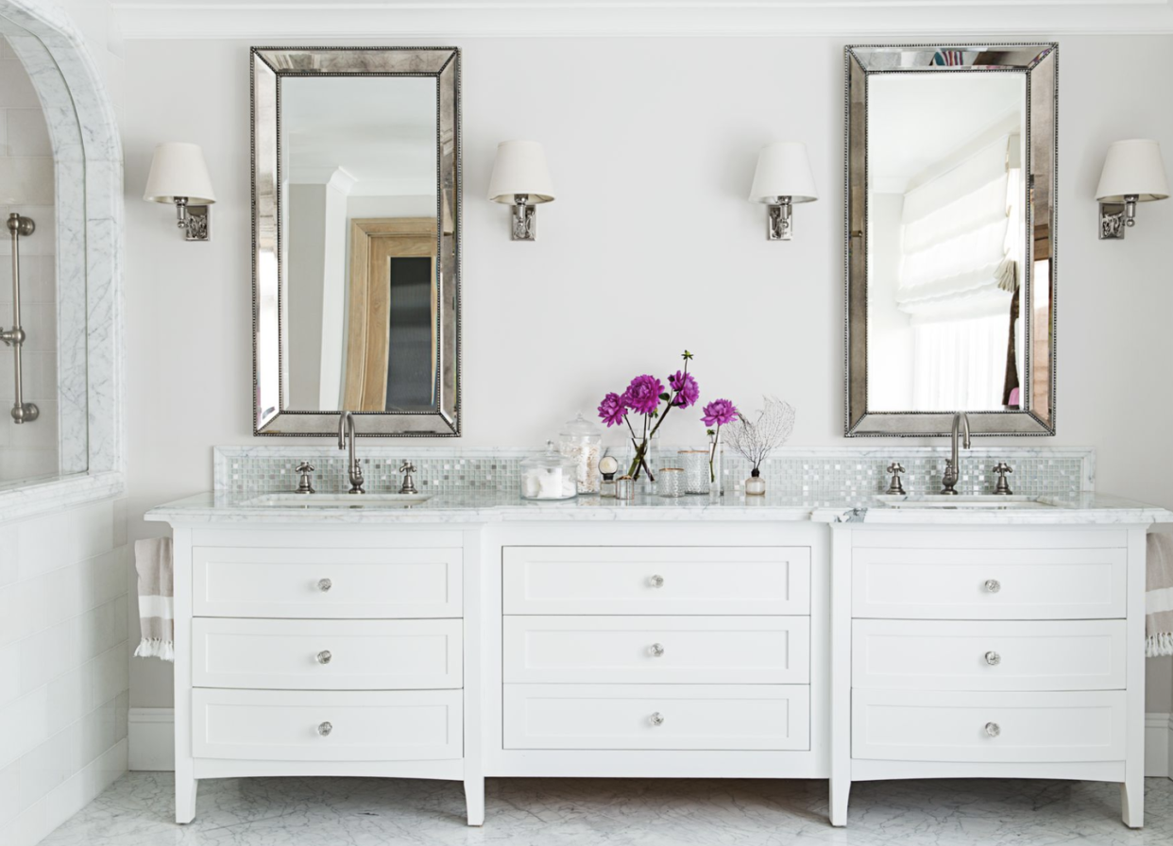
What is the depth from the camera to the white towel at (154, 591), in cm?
250.6
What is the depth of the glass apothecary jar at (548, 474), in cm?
253.5
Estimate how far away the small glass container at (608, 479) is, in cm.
265.8
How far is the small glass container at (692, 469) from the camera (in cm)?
269.7
